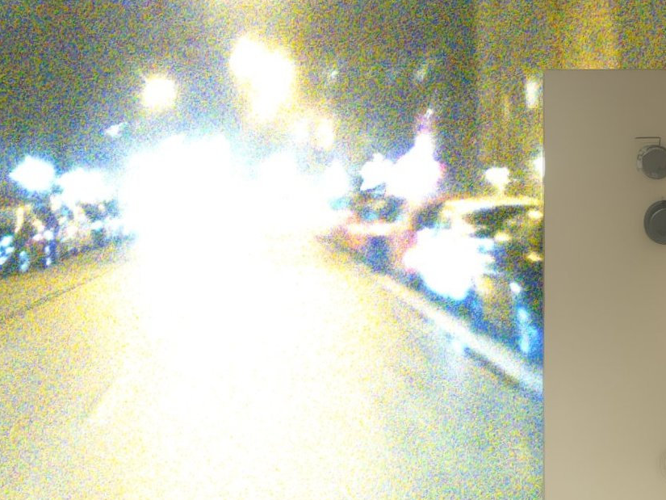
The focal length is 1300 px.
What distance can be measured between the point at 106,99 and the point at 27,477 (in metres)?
47.7

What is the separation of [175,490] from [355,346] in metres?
6.74

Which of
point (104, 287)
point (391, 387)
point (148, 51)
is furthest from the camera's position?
point (148, 51)

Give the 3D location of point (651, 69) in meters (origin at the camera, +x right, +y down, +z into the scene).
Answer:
(9.36, -5.07, 38.41)

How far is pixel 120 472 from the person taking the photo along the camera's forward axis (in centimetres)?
734

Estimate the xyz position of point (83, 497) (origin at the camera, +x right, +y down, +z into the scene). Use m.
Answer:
(-1.29, 1.22, 6.77)

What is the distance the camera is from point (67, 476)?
7185 mm

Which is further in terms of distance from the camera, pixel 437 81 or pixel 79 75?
pixel 79 75

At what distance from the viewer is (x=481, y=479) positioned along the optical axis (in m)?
7.26

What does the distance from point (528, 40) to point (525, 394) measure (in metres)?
46.5

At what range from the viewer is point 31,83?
41801mm

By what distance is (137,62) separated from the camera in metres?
63.8

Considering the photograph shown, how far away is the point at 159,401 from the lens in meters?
9.83

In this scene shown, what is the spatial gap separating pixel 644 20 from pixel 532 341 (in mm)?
28209

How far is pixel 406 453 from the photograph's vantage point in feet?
25.8

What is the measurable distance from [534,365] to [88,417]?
432 centimetres

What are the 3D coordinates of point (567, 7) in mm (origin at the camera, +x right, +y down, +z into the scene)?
(8350, -8245, 46535)

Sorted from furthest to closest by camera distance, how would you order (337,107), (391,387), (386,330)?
(337,107) → (386,330) → (391,387)

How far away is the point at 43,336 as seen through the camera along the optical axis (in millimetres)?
14318

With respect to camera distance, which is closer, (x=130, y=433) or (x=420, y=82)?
(x=130, y=433)

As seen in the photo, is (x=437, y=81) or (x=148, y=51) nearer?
(x=437, y=81)

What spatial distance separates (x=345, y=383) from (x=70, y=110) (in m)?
56.3

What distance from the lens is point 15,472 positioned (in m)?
7.21
